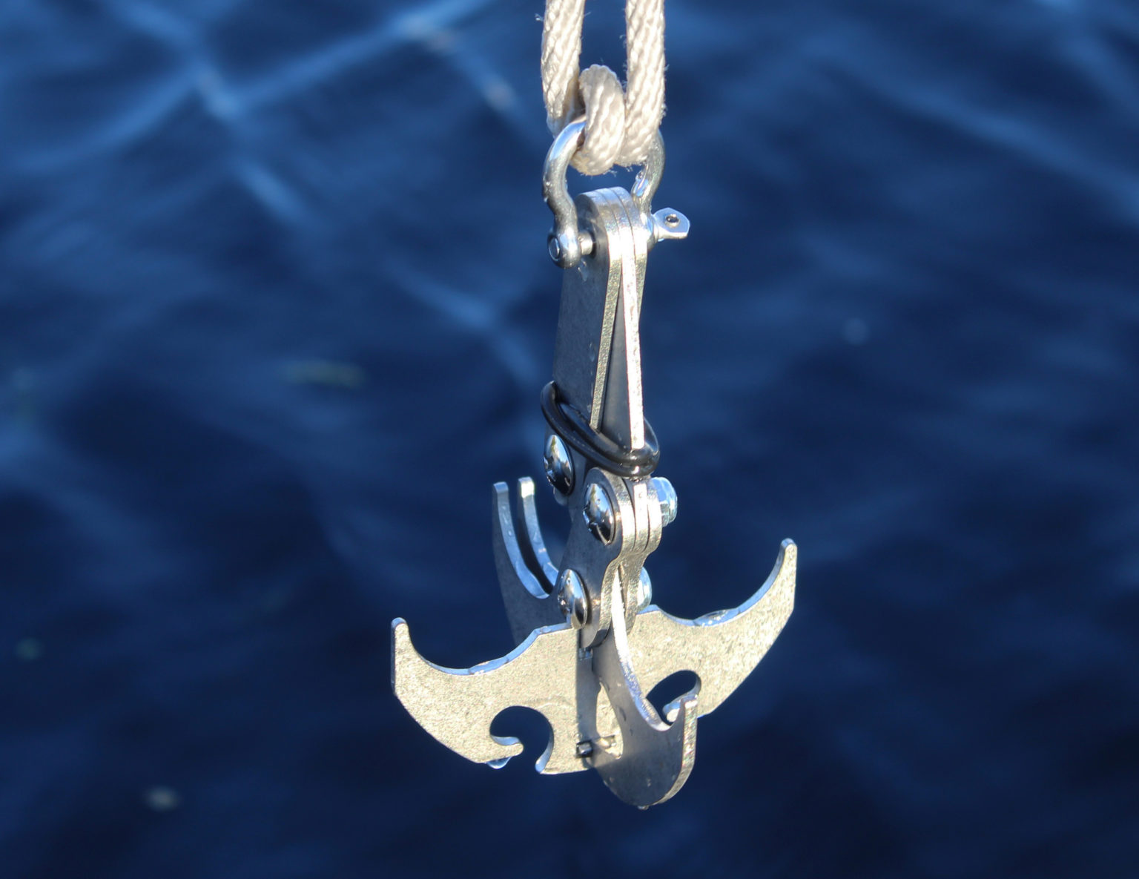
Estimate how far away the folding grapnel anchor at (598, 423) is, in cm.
89.2
